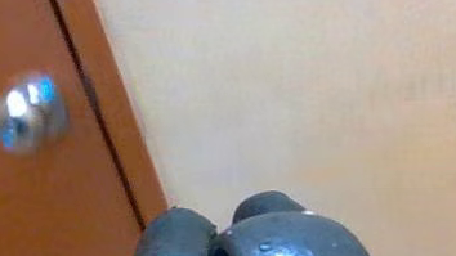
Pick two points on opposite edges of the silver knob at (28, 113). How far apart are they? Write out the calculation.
Actual span ≈ 6.6 cm
Edges: (12, 86), (44, 140)
Span in pixels = √((44 - 12)² + (140 - 86)²) = 63 px
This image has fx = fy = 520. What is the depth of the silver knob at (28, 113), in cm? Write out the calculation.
Depth = focal length · actual span / span in pixels = 520 · 6.6 / 63 = 54.5 cm
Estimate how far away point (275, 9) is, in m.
0.445
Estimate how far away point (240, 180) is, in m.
0.511
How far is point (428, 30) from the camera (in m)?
0.424
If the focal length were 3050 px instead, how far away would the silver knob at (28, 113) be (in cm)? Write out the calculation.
Depth = focal length · actual span / span in pixels = 3050 · 6.6 / 63 = 319.5 cm
